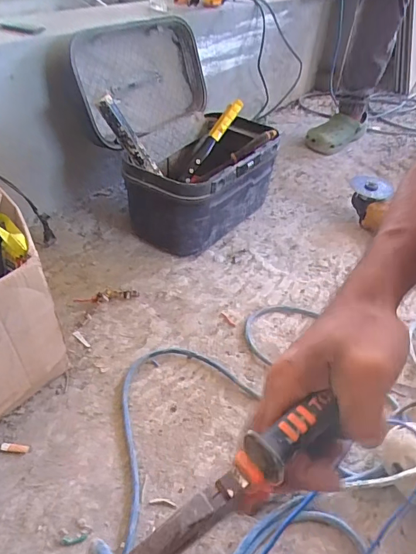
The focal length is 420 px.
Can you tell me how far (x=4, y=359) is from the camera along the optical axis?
505 millimetres

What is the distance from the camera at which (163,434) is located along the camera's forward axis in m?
0.571

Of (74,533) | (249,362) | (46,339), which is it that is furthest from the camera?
(249,362)

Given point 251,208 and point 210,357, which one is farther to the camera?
point 251,208

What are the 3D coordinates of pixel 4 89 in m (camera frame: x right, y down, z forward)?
(-0.347, -0.320, 0.717)

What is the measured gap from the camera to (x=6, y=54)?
0.676 metres

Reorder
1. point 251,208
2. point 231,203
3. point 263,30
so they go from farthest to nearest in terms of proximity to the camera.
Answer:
point 263,30 → point 251,208 → point 231,203

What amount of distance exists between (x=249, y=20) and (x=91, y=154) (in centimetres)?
50.1

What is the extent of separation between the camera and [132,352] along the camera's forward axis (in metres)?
0.659

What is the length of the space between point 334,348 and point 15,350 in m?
0.419

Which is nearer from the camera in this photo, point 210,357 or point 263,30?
point 210,357

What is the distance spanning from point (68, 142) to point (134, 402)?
567 millimetres

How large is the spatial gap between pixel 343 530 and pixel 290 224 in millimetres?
625

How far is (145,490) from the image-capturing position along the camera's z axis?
512 mm

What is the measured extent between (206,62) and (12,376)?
876 millimetres

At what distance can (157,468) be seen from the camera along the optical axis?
0.534 metres

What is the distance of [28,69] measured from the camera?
715 mm

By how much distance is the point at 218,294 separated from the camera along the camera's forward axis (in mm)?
776

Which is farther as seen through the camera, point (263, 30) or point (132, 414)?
point (263, 30)

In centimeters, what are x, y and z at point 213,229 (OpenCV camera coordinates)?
(1.1, -9.3, 81.9)

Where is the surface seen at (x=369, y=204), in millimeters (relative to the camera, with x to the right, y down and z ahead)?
(350, -157, 912)

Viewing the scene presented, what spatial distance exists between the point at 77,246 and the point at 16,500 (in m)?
0.478

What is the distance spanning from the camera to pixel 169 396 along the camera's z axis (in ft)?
2.008
